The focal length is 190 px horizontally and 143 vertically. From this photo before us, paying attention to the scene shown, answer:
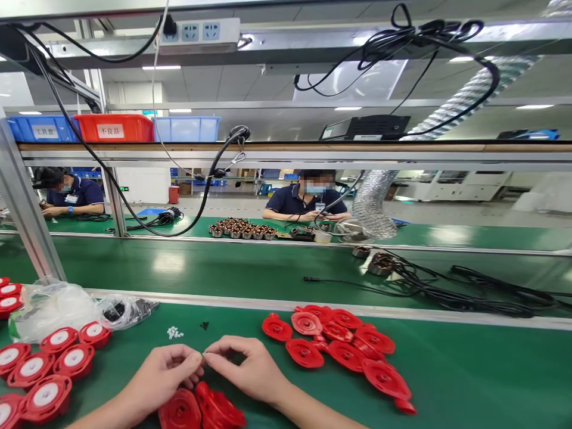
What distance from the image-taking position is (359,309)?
0.671 metres

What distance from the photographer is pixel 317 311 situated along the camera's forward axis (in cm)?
55.9

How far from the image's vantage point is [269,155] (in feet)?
1.288

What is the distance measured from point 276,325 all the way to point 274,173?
6.332m

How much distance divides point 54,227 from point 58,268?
36.80 inches

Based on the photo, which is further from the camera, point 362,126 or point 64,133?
point 362,126

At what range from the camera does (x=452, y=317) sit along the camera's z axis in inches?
28.80

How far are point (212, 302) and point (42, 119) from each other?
2.180ft

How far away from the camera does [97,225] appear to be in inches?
33.07

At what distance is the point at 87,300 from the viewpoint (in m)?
0.297

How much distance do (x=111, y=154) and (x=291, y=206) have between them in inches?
51.77

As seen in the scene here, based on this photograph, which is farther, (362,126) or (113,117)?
(362,126)

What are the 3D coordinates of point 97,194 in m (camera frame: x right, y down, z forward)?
(-1.254, -0.201, 0.944)

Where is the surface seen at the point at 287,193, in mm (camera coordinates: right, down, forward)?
(4, -201, 1528)

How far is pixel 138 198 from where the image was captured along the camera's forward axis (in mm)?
3262

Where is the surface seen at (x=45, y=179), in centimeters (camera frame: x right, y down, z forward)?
(-137.3, -30.6, 66.7)

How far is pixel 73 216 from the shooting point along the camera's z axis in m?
0.813

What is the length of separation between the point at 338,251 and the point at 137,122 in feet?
3.473

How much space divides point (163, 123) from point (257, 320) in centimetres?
61.2

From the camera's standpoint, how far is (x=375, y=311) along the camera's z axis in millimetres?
679
